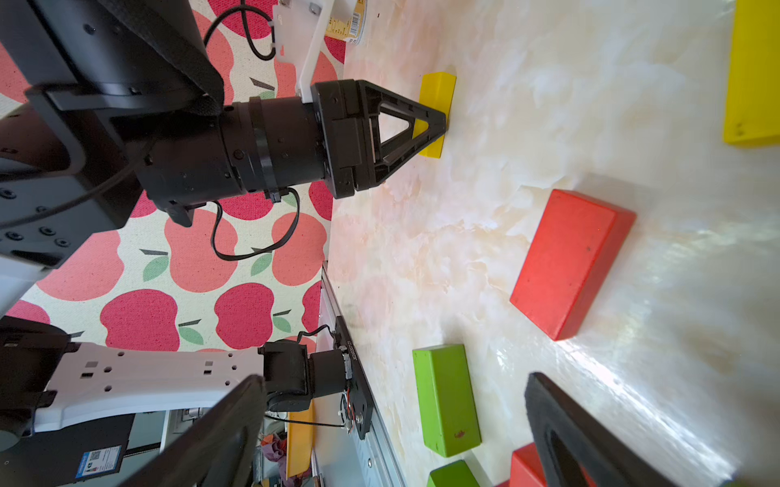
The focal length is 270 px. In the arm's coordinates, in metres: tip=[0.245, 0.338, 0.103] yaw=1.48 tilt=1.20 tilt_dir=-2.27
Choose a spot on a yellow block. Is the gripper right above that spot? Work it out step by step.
Yellow block: at (438, 88)
Going straight down, the gripper lands at: (565, 355)
Error right in the image: about -0.078 m
Error up in the image: about 0.171 m
Image right, in the arm's axes = (cos(yaw), sin(yaw)) = (cos(1.48), sin(1.48)) = (0.091, 0.996)
Image up, in the arm's axes = (-sin(yaw), cos(yaw)) = (-0.996, 0.091)
Move = error right * image right + error up * image up = -0.078 * (0.091, 0.996) + 0.171 * (-0.996, 0.091) = (-0.177, -0.062) m
New position = tip + move = (0.245, 0.338) + (-0.177, -0.062) = (0.068, 0.276) m
Length of the move = sqrt((-0.177)^2 + (-0.062)^2) = 0.188 m
Lined up (within 0.02 m)? 0.188 >= 0.02, so no
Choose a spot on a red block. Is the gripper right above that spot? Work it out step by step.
Red block: at (569, 262)
Going straight down, the gripper lands at: (565, 355)
Error right in the image: about 0.015 m
Error up in the image: about 0.043 m
Image right, in the arm's axes = (cos(yaw), sin(yaw)) = (cos(1.48), sin(1.48)) = (0.091, 0.996)
Image up, in the arm's axes = (-sin(yaw), cos(yaw)) = (-0.996, 0.091)
Move = error right * image right + error up * image up = 0.015 * (0.091, 0.996) + 0.043 * (-0.996, 0.091) = (-0.041, 0.019) m
New position = tip + move = (0.245, 0.338) + (-0.041, 0.019) = (0.204, 0.357) m
Length of the move = sqrt((-0.041)^2 + 0.019^2) = 0.045 m
Lined up (within 0.02 m)? 0.045 >= 0.02, so no
